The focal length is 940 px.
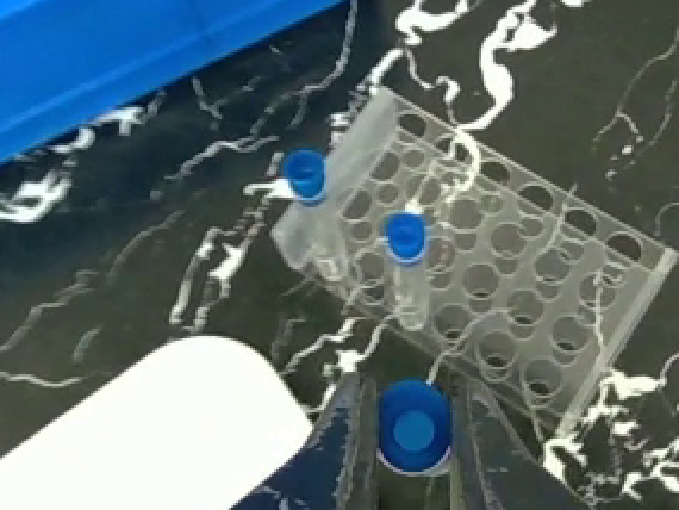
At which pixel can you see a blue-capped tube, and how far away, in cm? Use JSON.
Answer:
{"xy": [415, 425], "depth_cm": 14.6}

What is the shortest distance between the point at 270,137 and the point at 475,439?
12.18 inches

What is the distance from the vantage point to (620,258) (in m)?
0.364

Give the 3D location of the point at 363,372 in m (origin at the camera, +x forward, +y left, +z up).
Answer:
(0.367, -0.010, -0.046)

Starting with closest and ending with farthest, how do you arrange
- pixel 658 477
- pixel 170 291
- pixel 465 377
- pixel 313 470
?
pixel 313 470 < pixel 658 477 < pixel 465 377 < pixel 170 291

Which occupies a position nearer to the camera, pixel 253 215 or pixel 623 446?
pixel 623 446

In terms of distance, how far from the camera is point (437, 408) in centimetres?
14.7

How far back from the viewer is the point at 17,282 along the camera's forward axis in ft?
1.314

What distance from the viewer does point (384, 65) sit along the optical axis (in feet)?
1.362

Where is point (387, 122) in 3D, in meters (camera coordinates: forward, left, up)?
(0.377, -0.020, 0.053)

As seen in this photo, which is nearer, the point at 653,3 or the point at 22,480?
the point at 22,480

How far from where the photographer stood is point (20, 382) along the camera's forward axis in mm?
385

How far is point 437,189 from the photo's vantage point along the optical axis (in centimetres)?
38.5

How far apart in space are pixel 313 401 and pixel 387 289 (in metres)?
0.053

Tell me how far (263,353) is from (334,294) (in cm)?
3.7

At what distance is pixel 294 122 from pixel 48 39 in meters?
0.103

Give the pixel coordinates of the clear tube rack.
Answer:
(482, 272)

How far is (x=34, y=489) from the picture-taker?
356 millimetres

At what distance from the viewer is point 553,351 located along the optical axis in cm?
35.5
